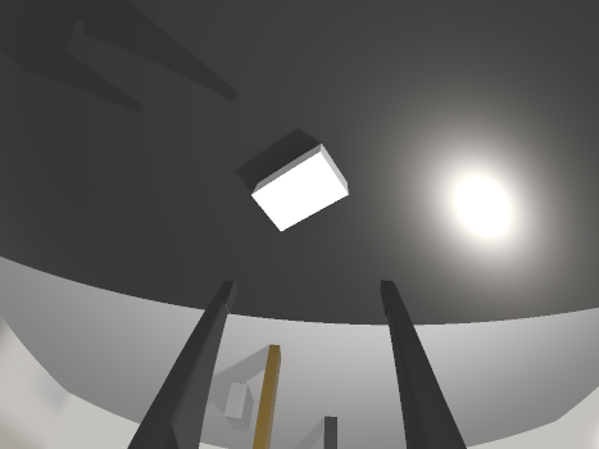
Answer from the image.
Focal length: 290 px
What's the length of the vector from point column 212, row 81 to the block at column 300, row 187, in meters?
0.097 meters

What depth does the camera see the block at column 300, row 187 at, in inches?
7.6 inches

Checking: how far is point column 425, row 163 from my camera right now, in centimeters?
19.3 centimeters

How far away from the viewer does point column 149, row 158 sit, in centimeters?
21.4 centimeters

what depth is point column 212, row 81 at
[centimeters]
17.9 centimeters

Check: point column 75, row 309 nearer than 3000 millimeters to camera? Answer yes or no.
Yes

